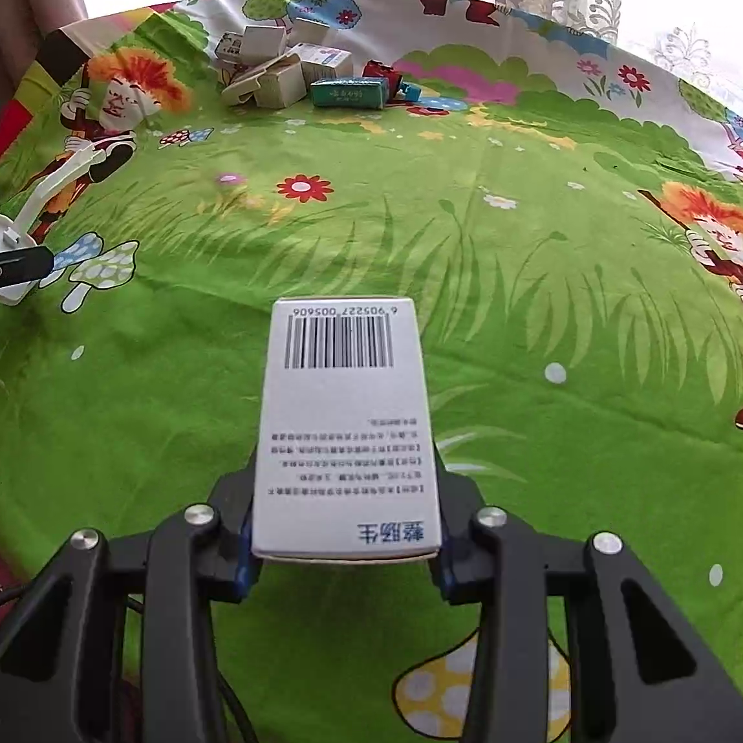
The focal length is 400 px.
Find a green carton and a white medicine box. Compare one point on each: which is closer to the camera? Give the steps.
Green carton: at (348, 93), depth ≈ 32.8 cm
White medicine box: at (345, 426), depth ≈ 8.8 cm
Depths: 8.8 < 32.8
Closer: white medicine box
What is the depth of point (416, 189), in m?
0.239
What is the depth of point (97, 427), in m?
0.151
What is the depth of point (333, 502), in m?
0.078
